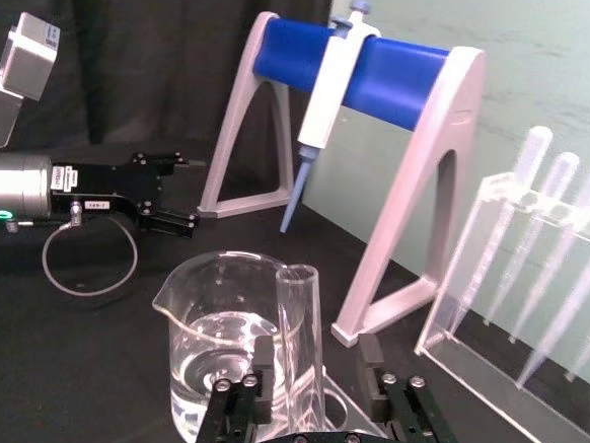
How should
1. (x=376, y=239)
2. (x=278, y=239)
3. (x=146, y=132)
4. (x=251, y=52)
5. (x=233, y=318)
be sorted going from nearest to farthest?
1. (x=233, y=318)
2. (x=376, y=239)
3. (x=251, y=52)
4. (x=278, y=239)
5. (x=146, y=132)

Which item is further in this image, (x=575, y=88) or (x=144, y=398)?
(x=575, y=88)

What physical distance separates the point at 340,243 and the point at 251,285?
28.6 centimetres

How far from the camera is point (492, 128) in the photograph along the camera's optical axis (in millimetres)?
692

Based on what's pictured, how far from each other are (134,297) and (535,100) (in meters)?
0.65

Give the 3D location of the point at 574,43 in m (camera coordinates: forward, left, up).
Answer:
(0.582, -0.404, 0.258)

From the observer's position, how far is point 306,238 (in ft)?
1.86

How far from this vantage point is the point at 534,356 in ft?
1.07

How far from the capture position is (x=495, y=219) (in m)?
0.32

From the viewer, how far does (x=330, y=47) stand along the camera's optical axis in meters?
0.37

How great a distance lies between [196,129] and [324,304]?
57.4cm

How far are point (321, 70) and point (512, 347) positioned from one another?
350 mm

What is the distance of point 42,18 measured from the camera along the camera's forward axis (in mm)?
607

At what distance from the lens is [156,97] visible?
0.79m

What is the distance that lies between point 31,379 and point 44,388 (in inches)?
0.59

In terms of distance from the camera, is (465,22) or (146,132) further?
(146,132)

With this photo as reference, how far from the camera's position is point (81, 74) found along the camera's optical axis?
0.68 meters

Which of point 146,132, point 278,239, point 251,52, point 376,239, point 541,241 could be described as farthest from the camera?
point 146,132

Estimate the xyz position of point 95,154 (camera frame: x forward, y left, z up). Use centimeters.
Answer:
(72.0, 36.5, 12.3)

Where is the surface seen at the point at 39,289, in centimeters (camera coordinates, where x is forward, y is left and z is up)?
(39.6, 26.0, -6.9)

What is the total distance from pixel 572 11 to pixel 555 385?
517 millimetres

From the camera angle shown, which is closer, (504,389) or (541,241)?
(504,389)

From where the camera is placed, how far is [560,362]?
698mm
